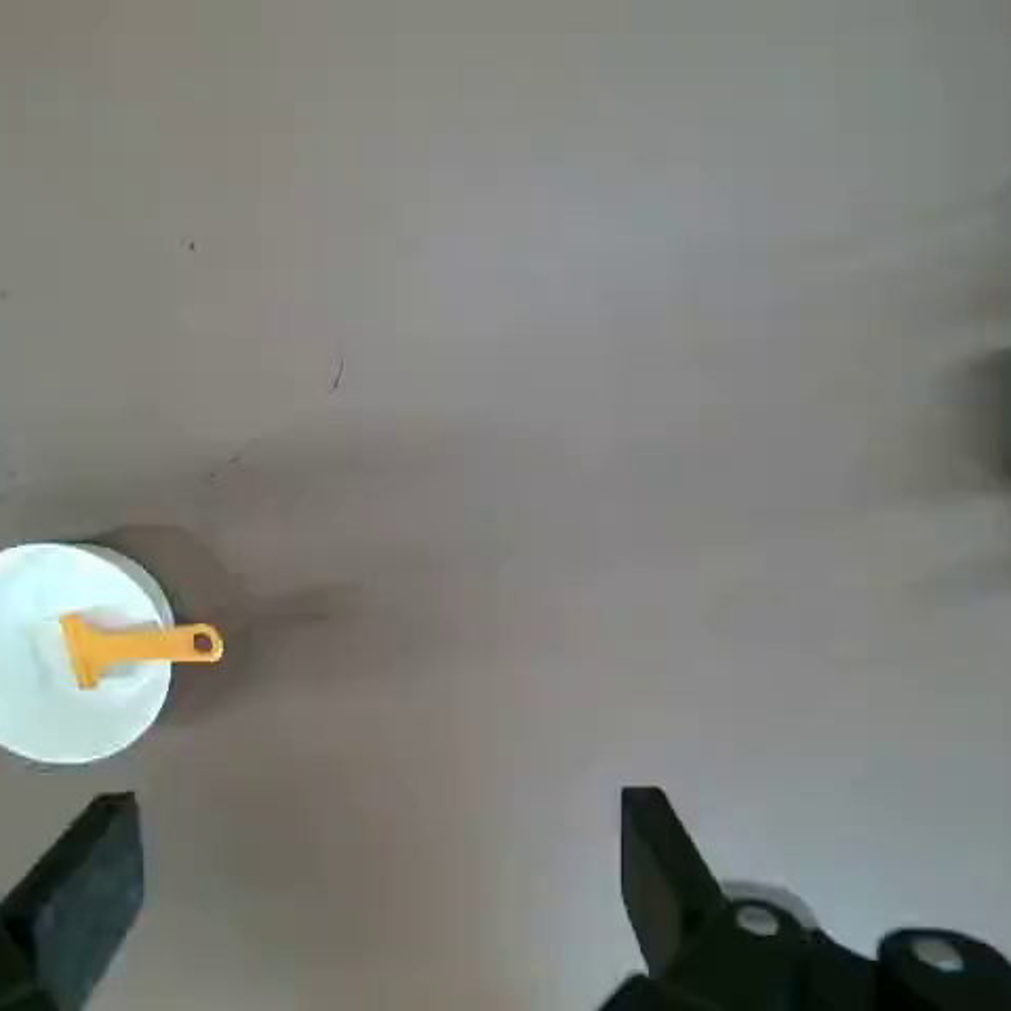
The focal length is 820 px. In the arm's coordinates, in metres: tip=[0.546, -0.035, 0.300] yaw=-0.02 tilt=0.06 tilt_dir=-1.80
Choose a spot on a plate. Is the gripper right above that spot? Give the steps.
Plate: at (26, 687)
Where the gripper would land: (425, 513)
Offset right in the image ≈ -0.221 m
Offset up in the image ≈ -0.091 m
Image right, in the arm's axes = (cos(yaw), sin(yaw)) = (cos(-0.02), sin(-0.02)) = (1.000, -0.020)
Image up, in the arm's axes = (-sin(yaw), cos(yaw)) = (0.020, 1.000)
Move = offset right × image right + offset up × image up = -0.221 × (1.000, -0.020) + (-0.091) × (0.020, 1.000) = (-0.223, -0.087) m
New position = tip + move = (0.546, -0.035) + (-0.223, -0.087) = (0.323, -0.122) m
Distance to move = √((-0.223)² + (-0.087)²) = 0.239 m
Lined up (within 0.02 m)? 0.239 ≥ 0.02, so no
